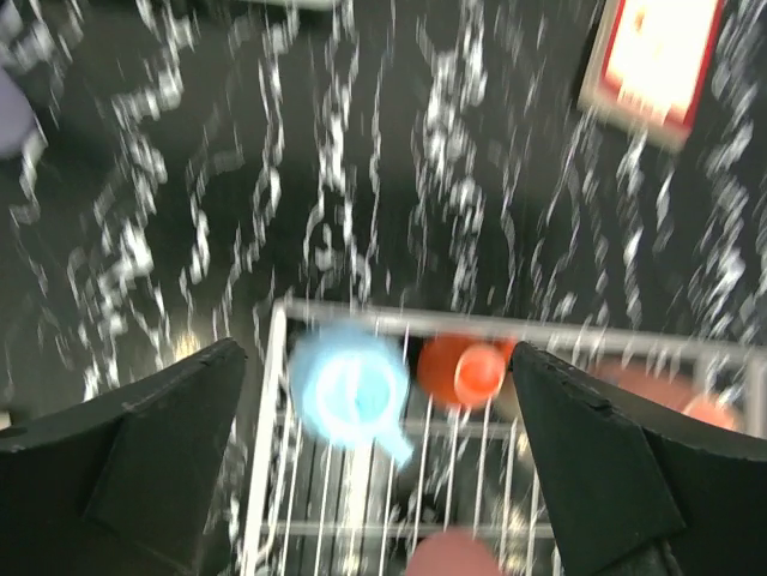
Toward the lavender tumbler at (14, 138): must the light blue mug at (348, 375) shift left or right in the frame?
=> left
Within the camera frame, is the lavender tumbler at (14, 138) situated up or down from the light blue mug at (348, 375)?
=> up
